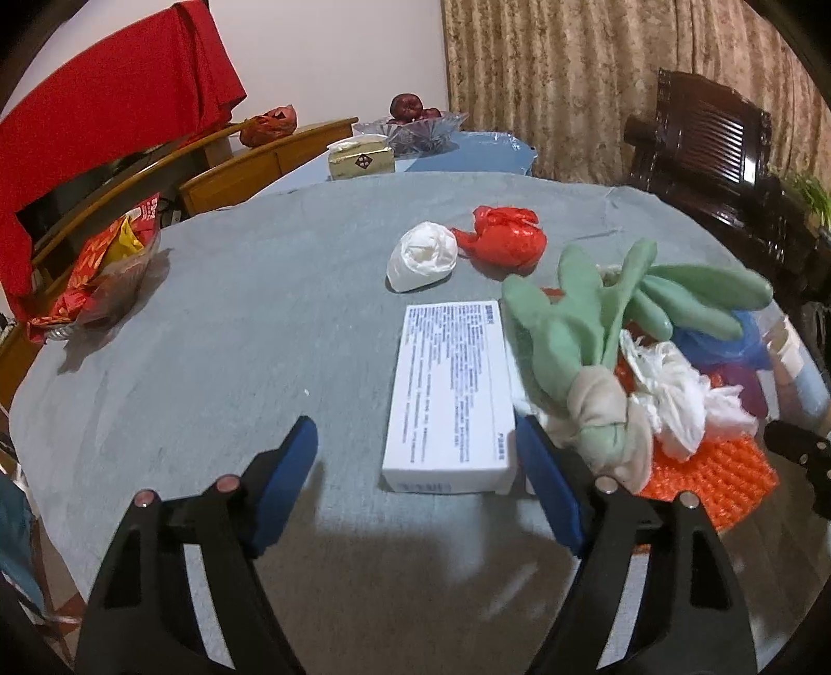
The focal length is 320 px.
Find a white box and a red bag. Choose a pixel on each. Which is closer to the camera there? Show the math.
White box: pixel (451, 411), depth ≈ 13.8 cm
Red bag: pixel (278, 122), depth ≈ 99.6 cm
Depths: 13.8 < 99.6
Closer to the camera: white box
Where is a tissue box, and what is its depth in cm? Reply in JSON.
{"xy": [359, 156], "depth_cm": 49.3}
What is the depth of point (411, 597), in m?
0.104
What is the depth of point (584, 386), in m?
0.105
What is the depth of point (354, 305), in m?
0.251
